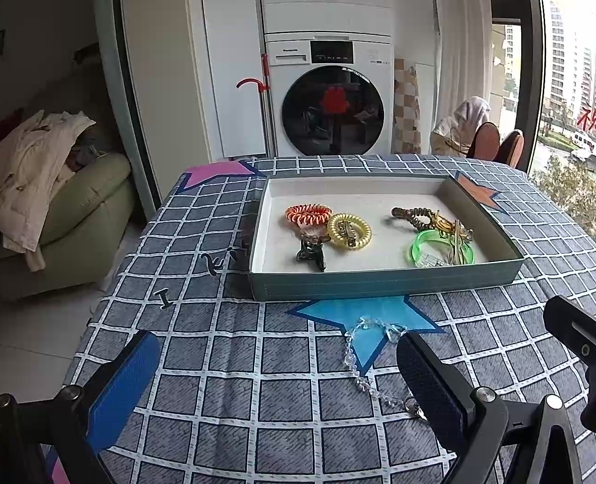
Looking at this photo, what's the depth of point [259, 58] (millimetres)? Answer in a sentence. Seen from the camera, point [259, 58] lies at a depth of 1085mm.
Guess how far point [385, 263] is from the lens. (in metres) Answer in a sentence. From where the picture was taken, point [385, 263] is about 0.289m away.
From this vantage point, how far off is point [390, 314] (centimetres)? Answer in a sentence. Seen from the camera, point [390, 314] lies at a depth of 23.8cm.
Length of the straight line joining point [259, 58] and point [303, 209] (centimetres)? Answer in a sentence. The real-world distance between point [259, 58] and point [303, 209] is approximately 108.7cm.
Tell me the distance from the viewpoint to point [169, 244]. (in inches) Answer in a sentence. The camera sees point [169, 244] at a depth of 13.5in.
